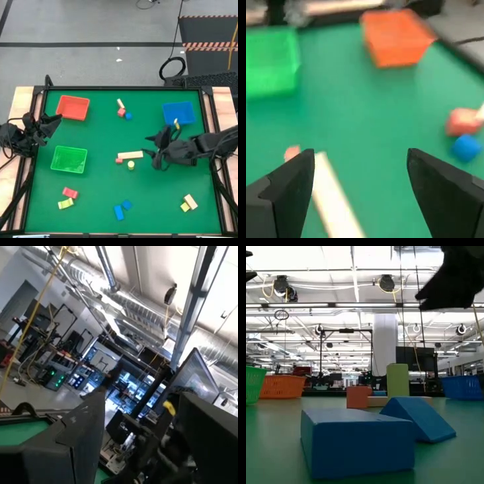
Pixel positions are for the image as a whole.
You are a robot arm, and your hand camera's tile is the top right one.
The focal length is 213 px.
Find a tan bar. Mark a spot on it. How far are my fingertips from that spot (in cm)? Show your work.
Where the fingertips would meet: pixel (359, 156), depth ≈ 10.9 cm
Tan bar: pixel (333, 202), depth ≈ 24.7 cm
Forward = object depth - fingertip depth = 24.7 - 10.9 = 13.8 cm
Right of the fingertips ≈ -1.7 cm
Down from the fingertips ≈ 7.8 cm
Total distance = sqrt(forward^2 + right^2 + down^2) = sqrt(13.8^2 + (-1.7)^2 + 7.8^2) = 15.9 cm
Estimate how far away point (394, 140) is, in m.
0.316
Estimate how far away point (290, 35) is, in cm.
41.9
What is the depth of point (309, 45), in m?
0.502
